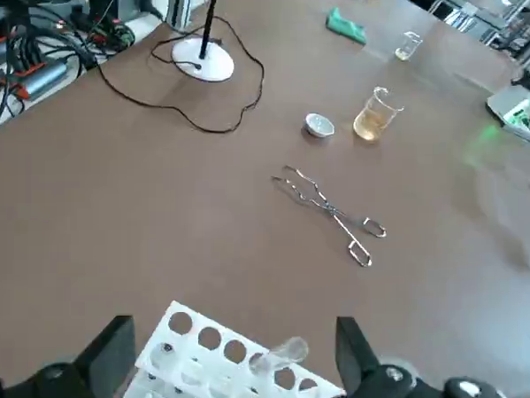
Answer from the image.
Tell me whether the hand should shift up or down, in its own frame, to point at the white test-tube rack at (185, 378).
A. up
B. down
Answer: B.
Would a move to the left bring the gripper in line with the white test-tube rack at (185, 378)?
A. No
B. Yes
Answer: B.
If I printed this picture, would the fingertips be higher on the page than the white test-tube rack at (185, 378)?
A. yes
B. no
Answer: A.
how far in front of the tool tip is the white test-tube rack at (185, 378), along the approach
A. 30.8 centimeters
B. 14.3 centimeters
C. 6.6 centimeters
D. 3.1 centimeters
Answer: B.
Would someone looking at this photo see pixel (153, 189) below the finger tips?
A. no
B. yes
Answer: A.
